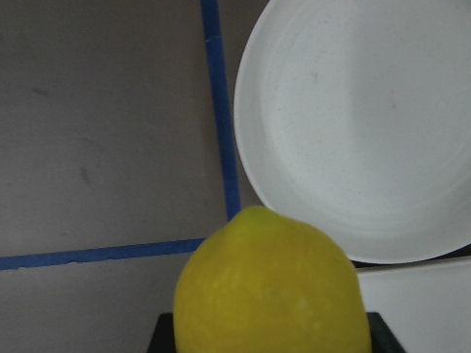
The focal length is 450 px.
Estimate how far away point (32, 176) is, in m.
0.291
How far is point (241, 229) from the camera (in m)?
0.137
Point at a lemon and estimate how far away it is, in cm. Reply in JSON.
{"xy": [270, 325], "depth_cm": 11.8}
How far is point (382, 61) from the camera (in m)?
0.270
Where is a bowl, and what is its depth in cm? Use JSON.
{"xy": [389, 95], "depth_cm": 27.8}
